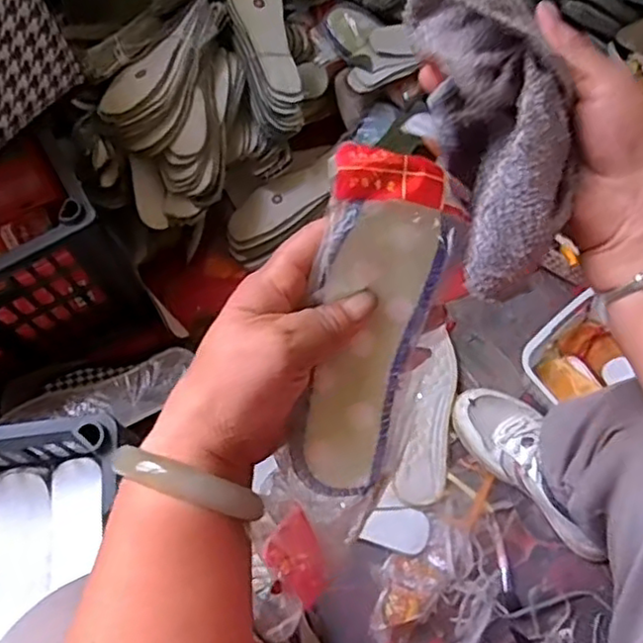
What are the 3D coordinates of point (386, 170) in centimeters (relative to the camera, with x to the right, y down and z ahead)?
(3.0, -7.0, 29.8)

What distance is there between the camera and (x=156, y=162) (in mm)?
842

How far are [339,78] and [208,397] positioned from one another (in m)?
0.776

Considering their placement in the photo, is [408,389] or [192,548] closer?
[192,548]

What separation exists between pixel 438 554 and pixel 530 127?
1.944ft

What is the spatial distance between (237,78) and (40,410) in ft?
1.656

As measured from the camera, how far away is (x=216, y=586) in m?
0.276

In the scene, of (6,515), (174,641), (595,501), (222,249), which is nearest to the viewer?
(174,641)

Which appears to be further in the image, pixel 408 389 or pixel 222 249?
pixel 222 249

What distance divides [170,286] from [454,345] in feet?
1.330

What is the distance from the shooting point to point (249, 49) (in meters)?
0.838

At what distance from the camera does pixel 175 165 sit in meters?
0.824

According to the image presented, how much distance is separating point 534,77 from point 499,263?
87 millimetres

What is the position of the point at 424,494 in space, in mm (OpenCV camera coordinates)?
(126, 210, 789)

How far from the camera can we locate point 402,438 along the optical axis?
332mm

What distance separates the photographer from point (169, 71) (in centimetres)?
80.3

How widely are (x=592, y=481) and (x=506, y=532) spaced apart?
37.9 centimetres

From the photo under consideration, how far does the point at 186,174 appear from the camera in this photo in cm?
82.0

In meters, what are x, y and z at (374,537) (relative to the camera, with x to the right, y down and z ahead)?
(0.064, 0.260, 0.781)

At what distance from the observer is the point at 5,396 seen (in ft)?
2.728

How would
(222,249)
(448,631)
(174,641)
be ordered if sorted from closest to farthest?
(174,641) < (448,631) < (222,249)

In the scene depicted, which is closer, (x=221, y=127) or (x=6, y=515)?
(x=6, y=515)

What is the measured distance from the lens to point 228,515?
289 mm
